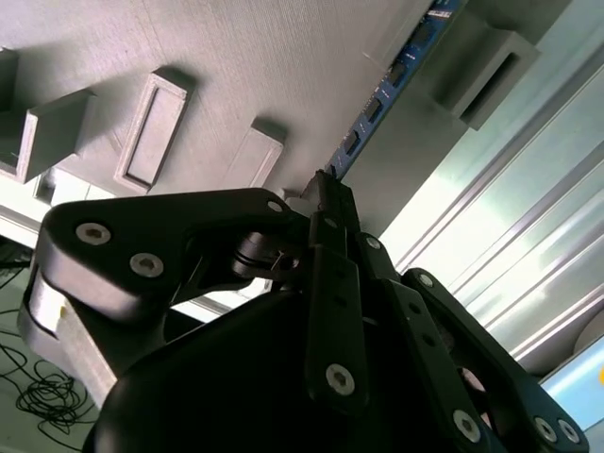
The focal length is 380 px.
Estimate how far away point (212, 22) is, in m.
0.153
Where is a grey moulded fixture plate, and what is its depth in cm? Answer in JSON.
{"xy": [168, 89], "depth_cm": 15.7}
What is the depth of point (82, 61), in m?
0.162
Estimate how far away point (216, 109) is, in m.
0.172
